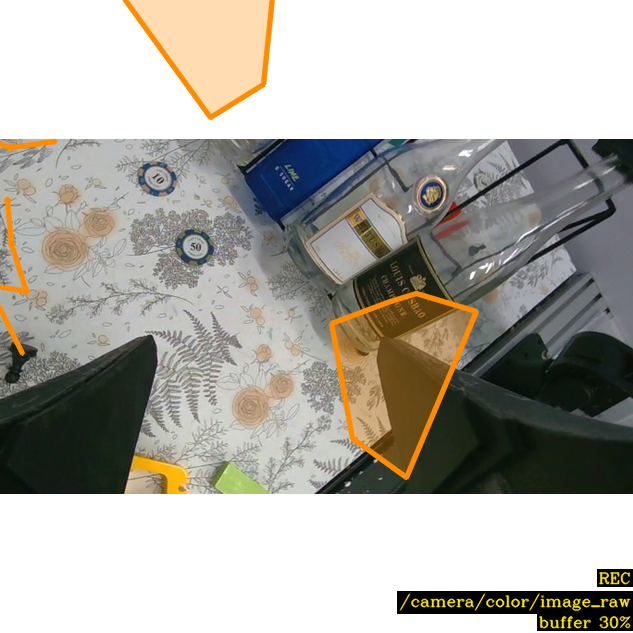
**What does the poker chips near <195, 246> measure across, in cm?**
About 3.9 cm

